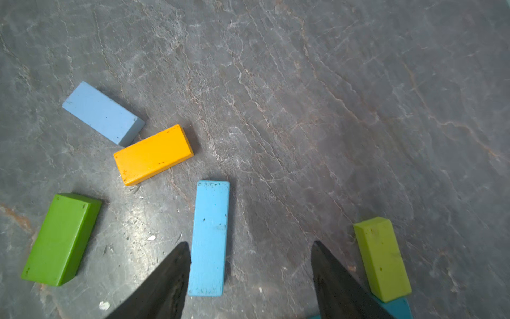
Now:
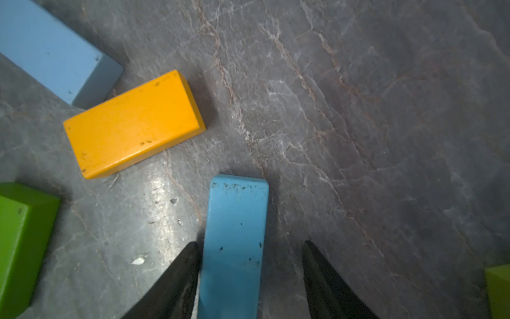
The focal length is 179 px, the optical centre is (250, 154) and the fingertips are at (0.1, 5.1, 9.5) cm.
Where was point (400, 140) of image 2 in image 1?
[302, 155]
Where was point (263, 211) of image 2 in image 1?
[227, 197]
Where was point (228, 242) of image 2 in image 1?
[207, 215]
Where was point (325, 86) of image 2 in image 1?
[260, 129]
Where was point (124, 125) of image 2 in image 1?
[148, 154]
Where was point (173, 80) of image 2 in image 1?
[176, 129]
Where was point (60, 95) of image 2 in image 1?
[112, 139]
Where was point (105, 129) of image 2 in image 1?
[137, 157]
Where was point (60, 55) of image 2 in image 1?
[113, 118]
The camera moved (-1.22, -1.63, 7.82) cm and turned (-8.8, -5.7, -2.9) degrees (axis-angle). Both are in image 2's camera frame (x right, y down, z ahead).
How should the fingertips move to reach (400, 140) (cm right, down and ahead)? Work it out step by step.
In image 1: (302, 155)
Lens distortion: small
Without the rotation = (302, 155) rotated by (8.8, 5.7, 2.9) degrees = (323, 130)
Shift in x = 323 - 400 = -77 px
Pixels from centre = 323 - 250 = 73 px
Depth = (focal length * move right - pixels from centre * move ahead) / shift = (179 * (-1.22) - 73 * 7.82) / (-77) = (-218.38 - 570.86) / (-77) = -789.24 / (-77) = 10.2 cm
Right of the camera = (x - centre x) * depth / focal length = (400 - 250) * 10.2 / 179 = 8.5 cm
Down from the camera = (y - centre y) * depth / focal length = (140 - 154) * 10.2 / 179 = -0.8 cm
From the fingertips = (right, down, depth) - fingertips = (8.5, -0.8, 10.2) - (0.1, 5.1, 9.5) = (8.4, -5.9, 0.7) cm
Between the fingers? no
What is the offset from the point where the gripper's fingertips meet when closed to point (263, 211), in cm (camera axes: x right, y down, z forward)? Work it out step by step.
In image 1: (227, 197)
Lens distortion: small
Without the rotation = (227, 197) rotated by (8.8, 5.7, 2.9) degrees = (244, 168)
Shift in y = 168 - 211 = -43 px
Pixels from centre = 168 - 154 = 14 px
Depth = (focal length * move down - pixels from centre * move ahead) / shift = (179 * (-1.63) - 14 * 7.82) / (-43) = (-291.77 - 109.48) / (-43) = -401.25 / (-43) = 9.3 cm
Right of the camera: about 0.7 cm
Down from the camera: about 2.8 cm
From the fingertips = (right, down, depth) - fingertips = (0.7, 2.8, 9.3) - (0.1, 5.1, 9.5) = (0.6, -2.3, -0.2) cm
Between the fingers? no
